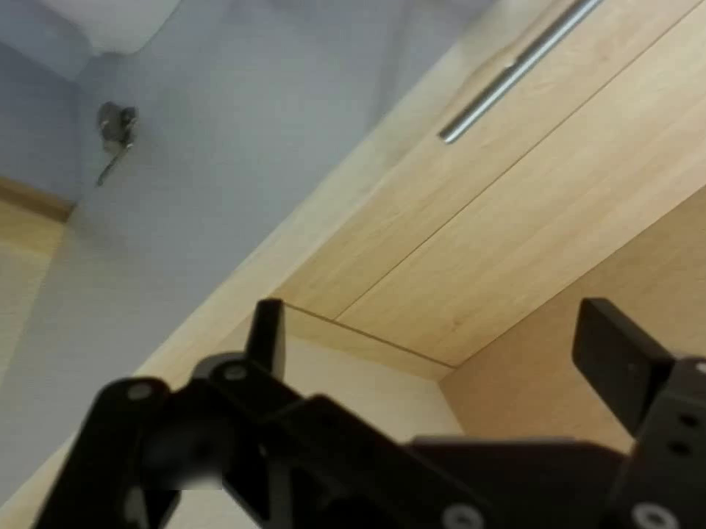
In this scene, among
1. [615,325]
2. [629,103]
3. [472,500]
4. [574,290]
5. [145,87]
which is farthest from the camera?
[574,290]

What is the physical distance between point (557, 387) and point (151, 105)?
815mm

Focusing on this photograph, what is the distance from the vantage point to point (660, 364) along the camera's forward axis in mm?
128

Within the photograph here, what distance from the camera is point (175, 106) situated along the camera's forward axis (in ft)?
1.488

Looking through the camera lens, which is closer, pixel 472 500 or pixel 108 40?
pixel 472 500

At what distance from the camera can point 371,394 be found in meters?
0.907

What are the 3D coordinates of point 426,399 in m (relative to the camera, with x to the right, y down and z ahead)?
(0.140, 0.258, 1.038)

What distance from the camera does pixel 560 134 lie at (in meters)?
0.714

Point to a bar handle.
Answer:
(518, 69)

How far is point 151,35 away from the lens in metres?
0.583

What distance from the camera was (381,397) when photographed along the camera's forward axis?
923mm

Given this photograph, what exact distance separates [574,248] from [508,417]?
0.335 meters

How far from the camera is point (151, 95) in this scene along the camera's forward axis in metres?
0.508

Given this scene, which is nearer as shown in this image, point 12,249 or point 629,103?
point 12,249

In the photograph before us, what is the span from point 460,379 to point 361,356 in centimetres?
26.3

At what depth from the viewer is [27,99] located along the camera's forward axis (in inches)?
24.29

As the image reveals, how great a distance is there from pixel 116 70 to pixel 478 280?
0.610 m

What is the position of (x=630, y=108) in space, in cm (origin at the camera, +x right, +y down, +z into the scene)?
(36.2, -20.5, 72.3)
